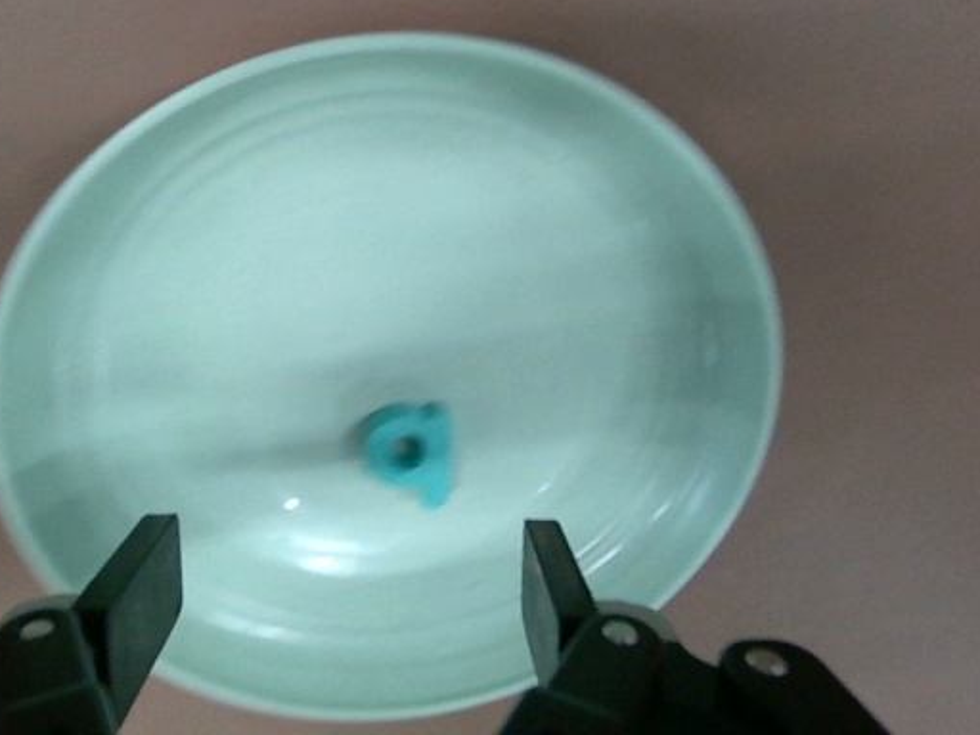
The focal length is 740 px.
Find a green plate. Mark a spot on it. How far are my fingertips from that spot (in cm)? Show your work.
Where the fingertips would meet: at (356, 548), depth ≈ 16.4 cm
Green plate: at (173, 257), depth ≈ 18.4 cm
Forward = object depth - fingertip depth = 18.4 - 16.4 = 2.0 cm
Right of the fingertips ≈ -4.7 cm
Down from the fingertips ≈ -6.5 cm
Straight-line distance = √(forward² + right² + down²) = √(2.0² + (-4.7)² + (-6.5)²) = 8.3 cm
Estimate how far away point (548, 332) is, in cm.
20.2
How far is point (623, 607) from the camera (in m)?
0.120
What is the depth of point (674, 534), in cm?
21.3
